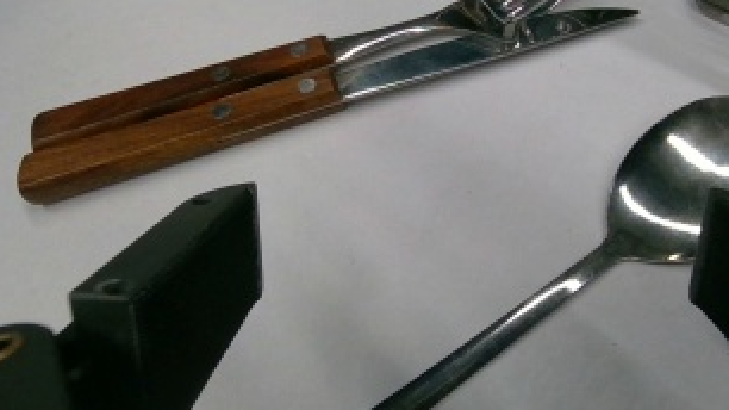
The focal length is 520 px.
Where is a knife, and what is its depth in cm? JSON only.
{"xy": [67, 168], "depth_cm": 14.9}
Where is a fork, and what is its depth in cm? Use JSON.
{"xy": [484, 15], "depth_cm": 18.4}
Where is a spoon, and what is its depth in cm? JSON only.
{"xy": [723, 144], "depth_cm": 12.7}
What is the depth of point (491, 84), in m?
0.169
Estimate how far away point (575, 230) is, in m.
0.135
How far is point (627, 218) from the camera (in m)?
0.132
